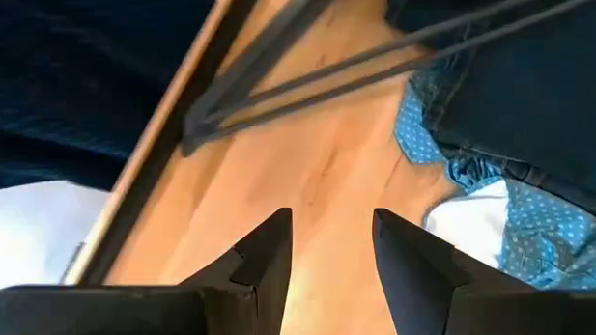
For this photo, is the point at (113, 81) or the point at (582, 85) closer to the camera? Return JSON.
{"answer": "point at (582, 85)"}
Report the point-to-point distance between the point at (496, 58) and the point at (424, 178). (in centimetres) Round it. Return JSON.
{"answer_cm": 13}
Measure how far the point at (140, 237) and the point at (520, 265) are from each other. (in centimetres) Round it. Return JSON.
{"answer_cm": 39}
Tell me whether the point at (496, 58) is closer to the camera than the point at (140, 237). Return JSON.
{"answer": true}
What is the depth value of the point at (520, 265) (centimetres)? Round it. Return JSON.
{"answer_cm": 29}
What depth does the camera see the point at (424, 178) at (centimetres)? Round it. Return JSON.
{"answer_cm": 34}
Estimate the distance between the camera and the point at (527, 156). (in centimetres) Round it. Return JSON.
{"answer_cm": 27}
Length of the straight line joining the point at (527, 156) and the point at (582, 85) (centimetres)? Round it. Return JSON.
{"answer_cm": 8}
